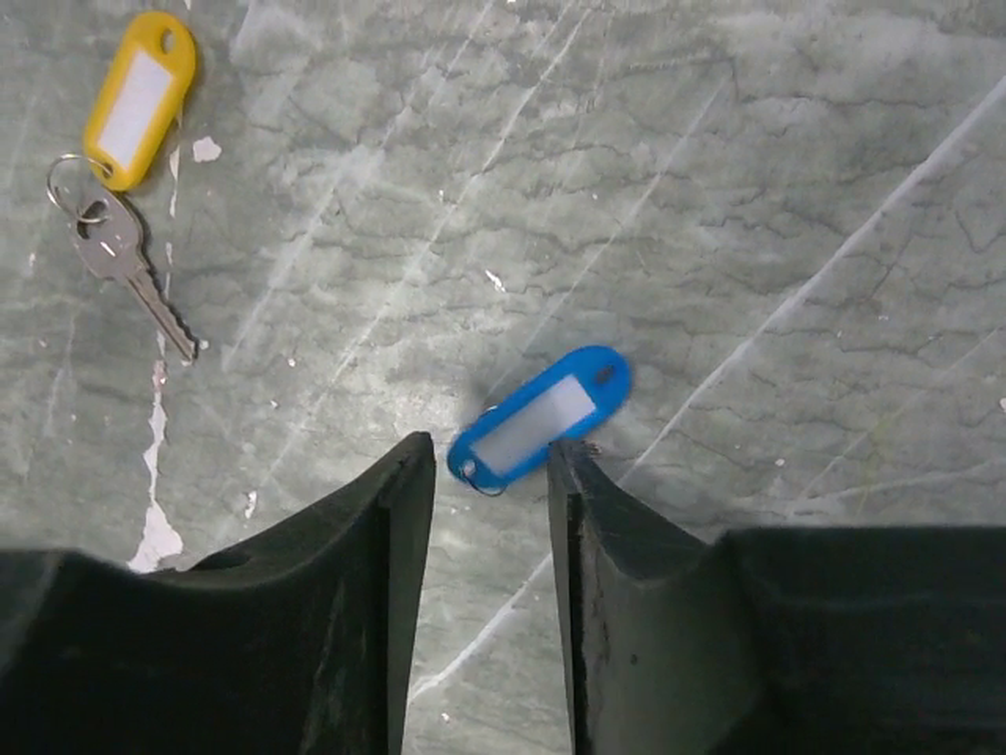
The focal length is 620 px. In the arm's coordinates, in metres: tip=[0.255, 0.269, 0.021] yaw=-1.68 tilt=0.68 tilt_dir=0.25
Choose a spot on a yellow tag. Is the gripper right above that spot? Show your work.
Yellow tag: at (151, 71)
Where the gripper would land: (509, 434)
Offset right in the picture ~ -0.094 m
Offset up in the picture ~ 0.090 m
Picture right, in the arm's axes = (cos(yaw), sin(yaw)) = (cos(-1.68), sin(-1.68)) = (-0.109, -0.994)
Picture up, in the arm's axes = (-sin(yaw), cos(yaw)) = (0.994, -0.109)
Move = offset right * picture right + offset up * picture up = -0.094 * (-0.109, -0.994) + 0.090 * (0.994, -0.109) = (0.100, 0.084) m
Goal = tip + move = (0.255, 0.269) + (0.100, 0.084) = (0.355, 0.353) m
Distance to move = sqrt(0.100**2 + 0.084**2) = 0.131 m
Lined up (within 0.02 m)? 0.131 >= 0.02, so no
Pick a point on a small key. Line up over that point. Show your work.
Small key: at (110, 244)
Where the gripper would land: (509, 434)
Offset right in the picture ~ -0.118 m
Offset up in the picture ~ 0.046 m
Picture right, in the arm's axes = (cos(yaw), sin(yaw)) = (cos(-1.68), sin(-1.68)) = (-0.109, -0.994)
Picture up, in the arm's axes = (-sin(yaw), cos(yaw)) = (0.994, -0.109)
Move = offset right * picture right + offset up * picture up = -0.118 * (-0.109, -0.994) + 0.046 * (0.994, -0.109) = (0.059, 0.112) m
Goal = tip + move = (0.255, 0.269) + (0.059, 0.112) = (0.314, 0.381) m
Distance to move = sqrt(0.059**2 + 0.112**2) = 0.127 m
Lined up to begin with (within 0.02 m)? 0.127 >= 0.02, so no
